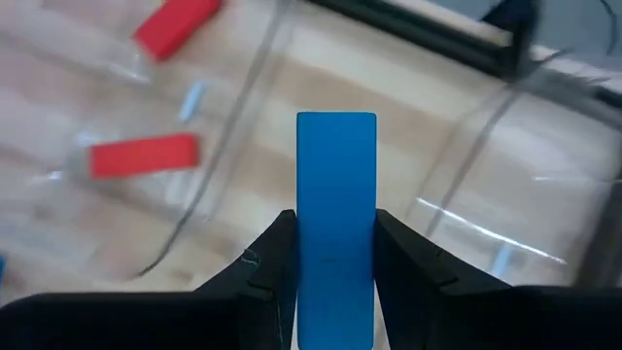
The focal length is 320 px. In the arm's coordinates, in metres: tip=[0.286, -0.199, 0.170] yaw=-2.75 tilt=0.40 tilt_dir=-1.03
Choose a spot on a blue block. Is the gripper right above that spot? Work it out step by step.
Blue block: pixel (336, 194)
Where the gripper would land: (339, 225)
Gap right in the picture ~ -0.002 m
Gap up in the picture ~ 0.011 m
Picture right, in the arm's axes = (cos(yaw), sin(yaw)) = (cos(-2.75), sin(-2.75)) = (-0.924, -0.382)
Picture up, in the arm's axes = (-sin(yaw), cos(yaw)) = (0.382, -0.924)
Move = gap right * picture right + gap up * picture up = -0.002 * (-0.924, -0.382) + 0.011 * (0.382, -0.924) = (0.006, -0.009) m
Target = tip + move = (0.286, -0.199) + (0.006, -0.009) = (0.292, -0.208) m
Length of the move = sqrt(0.006**2 + (-0.009)**2) = 0.011 m
Lined up (within 0.02 m)? 0.011 < 0.02, so yes
